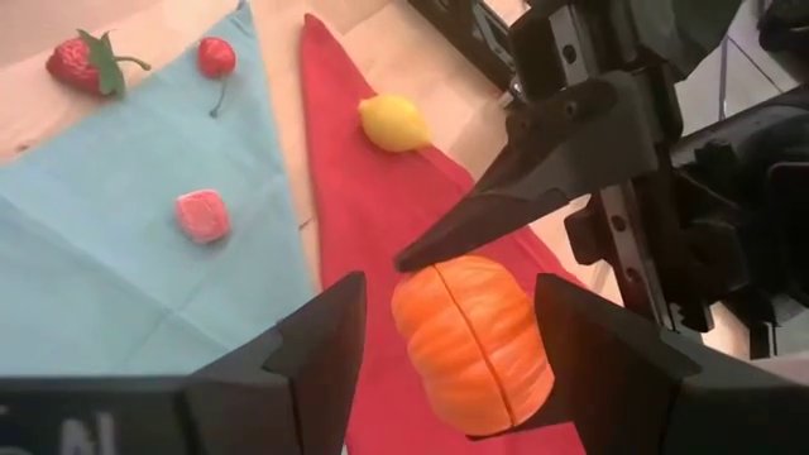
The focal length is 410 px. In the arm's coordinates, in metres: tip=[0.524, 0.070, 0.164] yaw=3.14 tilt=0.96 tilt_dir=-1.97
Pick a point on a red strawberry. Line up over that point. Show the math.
Red strawberry: at (82, 61)
Where the gripper would land: (422, 304)
Offset right in the image ≈ -0.142 m
Offset up in the image ≈ 0.157 m
Image right, in the arm's axes = (cos(yaw), sin(yaw)) = (cos(3.14), sin(3.14)) = (-1.000, 0.002)
Image up, in the arm's axes = (-sin(yaw), cos(yaw)) = (-0.002, -1.000)
Move = offset right × image right + offset up × image up = -0.142 × (-1.000, 0.002) + 0.157 × (-0.002, -1.000) = (0.142, -0.157) m
New position = tip + move = (0.524, 0.070) + (0.142, -0.157) = (0.666, -0.087) m
Length of the move = √(0.142² + (-0.157)²) = 0.212 m
Already lined up (within 0.02 m)? 0.212 ≥ 0.02, so no
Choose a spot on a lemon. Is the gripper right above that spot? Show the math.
Lemon: at (395, 124)
Where the gripper would land: (422, 304)
Offset right in the image ≈ 0.051 m, ignoring height (the point only appears left of the landing spot because of the viewpoint)
Offset up in the image ≈ 0.181 m
Image right, in the arm's axes = (cos(yaw), sin(yaw)) = (cos(3.14), sin(3.14)) = (-1.000, 0.002)
Image up, in the arm's axes = (-sin(yaw), cos(yaw)) = (-0.002, -1.000)
Move = offset right × image right + offset up × image up = 0.051 × (-1.000, 0.002) + 0.181 × (-0.002, -1.000) = (-0.051, -0.181) m
New position = tip + move = (0.524, 0.070) + (-0.051, -0.181) = (0.473, -0.111) m
Length of the move = √((-0.051)² + (-0.181)²) = 0.188 m
Lined up (within 0.02 m)? 0.188 ≥ 0.02, so no
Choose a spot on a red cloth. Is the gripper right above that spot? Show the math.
Red cloth: at (386, 194)
Where the gripper would land: (422, 304)
Offset right in the image ≈ 0.059 m, ignoring height (the point only appears left of the landing spot because of the viewpoint)
Offset up in the image ≈ 0.137 m
Image right, in the arm's axes = (cos(yaw), sin(yaw)) = (cos(3.14), sin(3.14)) = (-1.000, 0.002)
Image up, in the arm's axes = (-sin(yaw), cos(yaw)) = (-0.002, -1.000)
Move = offset right × image right + offset up × image up = 0.059 × (-1.000, 0.002) + 0.137 × (-0.002, -1.000) = (-0.059, -0.137) m
New position = tip + move = (0.524, 0.070) + (-0.059, -0.137) = (0.465, -0.067) m
Length of the move = √((-0.059)² + (-0.137)²) = 0.149 m
Lined up (within 0.02 m)? 0.149 ≥ 0.02, so no
